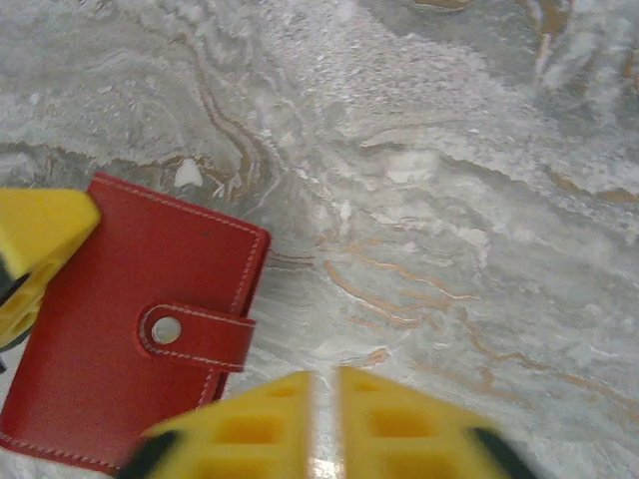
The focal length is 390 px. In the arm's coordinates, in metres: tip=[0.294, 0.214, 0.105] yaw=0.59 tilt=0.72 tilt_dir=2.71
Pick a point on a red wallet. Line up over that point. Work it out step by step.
Red wallet: pixel (96, 379)
Spot straight below the gripper: (409, 346)
Gap right in the image ~ -0.102 m
Gap up in the image ~ -0.008 m
Image right, in the arm's axes = (cos(yaw), sin(yaw)) = (cos(0.59), sin(0.59)) = (0.831, 0.556)
Image up, in the arm's axes = (-sin(yaw), cos(yaw)) = (-0.556, 0.831)
Move = gap right * image right + gap up * image up = -0.102 * (0.831, 0.556) + (-0.008) * (-0.556, 0.831) = (-0.080, -0.063) m
Goal = tip + move = (0.294, 0.214) + (-0.080, -0.063) = (0.214, 0.151) m
Length of the move = sqrt((-0.080)**2 + (-0.063)**2) = 0.102 m
Lined up before the move (within 0.02 m)? 0.102 >= 0.02, so no
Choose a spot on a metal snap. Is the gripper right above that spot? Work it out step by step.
Metal snap: pixel (165, 331)
Spot straight below the gripper: (409, 346)
Gap right in the image ~ -0.079 m
Gap up in the image ~ 0.010 m
Image right, in the arm's axes = (cos(yaw), sin(yaw)) = (cos(0.59), sin(0.59)) = (0.831, 0.556)
Image up, in the arm's axes = (-sin(yaw), cos(yaw)) = (-0.556, 0.831)
Move = gap right * image right + gap up * image up = -0.079 * (0.831, 0.556) + 0.010 * (-0.556, 0.831) = (-0.071, -0.036) m
Goal = tip + move = (0.294, 0.214) + (-0.071, -0.036) = (0.223, 0.178) m
Length of the move = sqrt((-0.071)**2 + (-0.036)**2) = 0.080 m
Lined up (within 0.02 m)? 0.080 >= 0.02, so no
